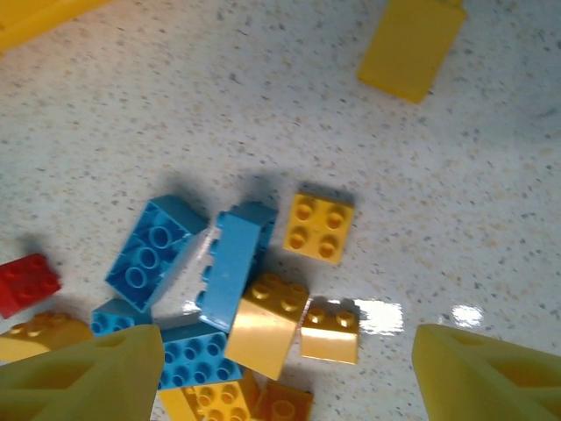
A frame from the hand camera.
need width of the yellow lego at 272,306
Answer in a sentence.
The physical width of the yellow lego at 272,306 comes out to 3.1 centimetres.

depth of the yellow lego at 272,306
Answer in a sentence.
In camera coordinates, the yellow lego at 272,306 has a depth of 17.4 centimetres.

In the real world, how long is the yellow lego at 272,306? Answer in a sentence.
The longest visible dimension of the yellow lego at 272,306 is 4.9 centimetres.

